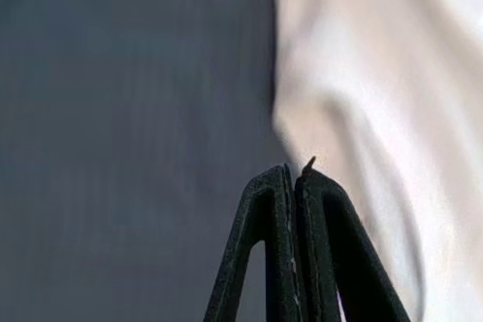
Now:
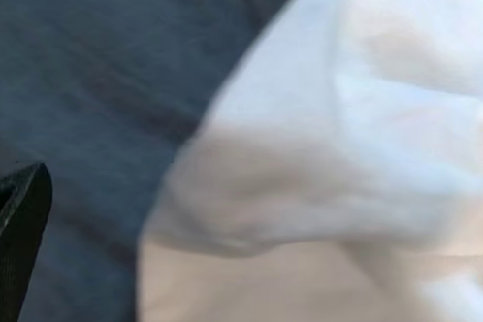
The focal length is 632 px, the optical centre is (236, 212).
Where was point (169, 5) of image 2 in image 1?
out of view
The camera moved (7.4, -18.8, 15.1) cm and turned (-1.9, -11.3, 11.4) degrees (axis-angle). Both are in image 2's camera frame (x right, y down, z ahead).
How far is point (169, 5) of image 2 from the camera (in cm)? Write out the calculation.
In image 1: out of view, so can't triangulate
Estimated depth ~ 16.9 cm
